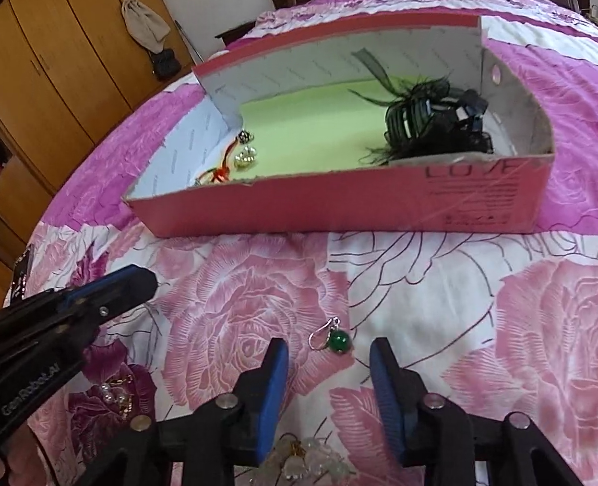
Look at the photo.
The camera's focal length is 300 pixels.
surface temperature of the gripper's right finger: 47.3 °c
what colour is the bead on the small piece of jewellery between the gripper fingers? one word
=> green
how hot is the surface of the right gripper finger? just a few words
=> 47.3 °c
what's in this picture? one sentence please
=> an open box and some bits of jewellery sit on a floral bedspread, with black and blue gripper fingers in the foreground and wooden cupboards behind.
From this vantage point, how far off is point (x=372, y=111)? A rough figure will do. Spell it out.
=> two hundred thirty-two millimetres
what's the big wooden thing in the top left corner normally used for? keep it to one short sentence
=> it's normally used for storing clothes and other belongings.
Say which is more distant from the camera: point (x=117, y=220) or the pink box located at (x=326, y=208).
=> point (x=117, y=220)
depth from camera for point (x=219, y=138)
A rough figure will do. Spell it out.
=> three hundred one millimetres
